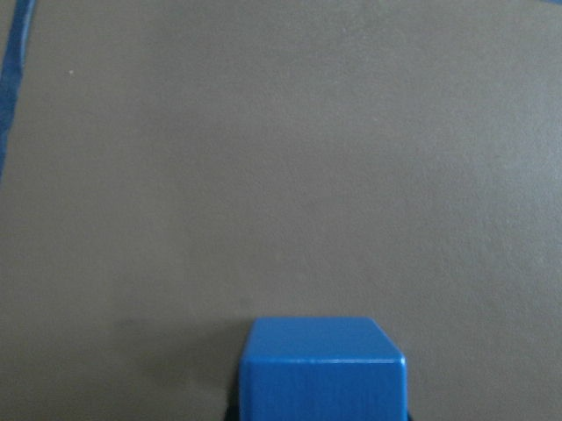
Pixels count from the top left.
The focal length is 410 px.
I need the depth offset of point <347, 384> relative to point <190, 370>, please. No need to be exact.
approximately -56 mm

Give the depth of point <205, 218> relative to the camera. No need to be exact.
approximately 170 mm

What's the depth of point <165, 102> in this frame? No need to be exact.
approximately 171 mm

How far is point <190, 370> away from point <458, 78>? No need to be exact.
approximately 168 mm

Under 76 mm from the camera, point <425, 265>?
no

